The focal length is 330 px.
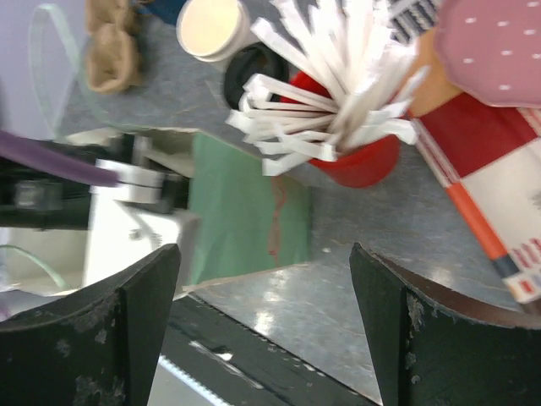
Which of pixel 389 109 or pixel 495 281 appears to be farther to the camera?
pixel 495 281

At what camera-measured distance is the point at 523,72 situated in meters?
0.367

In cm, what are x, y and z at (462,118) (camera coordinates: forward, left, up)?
(39.4, -23.3, 10.2)

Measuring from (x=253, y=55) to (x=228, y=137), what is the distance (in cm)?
17.1

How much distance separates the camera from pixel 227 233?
0.847 feet

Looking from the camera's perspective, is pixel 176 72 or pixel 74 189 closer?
pixel 74 189

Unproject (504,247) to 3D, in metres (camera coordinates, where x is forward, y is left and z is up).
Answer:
(0.359, -0.258, -0.048)

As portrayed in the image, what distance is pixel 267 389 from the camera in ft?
1.513

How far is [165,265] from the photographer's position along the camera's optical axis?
0.129 m

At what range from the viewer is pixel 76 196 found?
0.654ft

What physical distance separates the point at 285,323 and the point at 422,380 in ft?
1.315

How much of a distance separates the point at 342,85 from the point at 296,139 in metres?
0.110

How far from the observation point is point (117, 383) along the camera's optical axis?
0.088 metres

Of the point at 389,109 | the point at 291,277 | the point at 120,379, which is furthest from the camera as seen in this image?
the point at 291,277

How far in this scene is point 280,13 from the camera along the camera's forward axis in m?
0.511

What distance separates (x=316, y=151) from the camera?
0.270 m

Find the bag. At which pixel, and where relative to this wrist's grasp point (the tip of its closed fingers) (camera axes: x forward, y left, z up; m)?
(245,212), offset (0.137, 0.018, 0.013)

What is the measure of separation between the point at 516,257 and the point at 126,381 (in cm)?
40.6
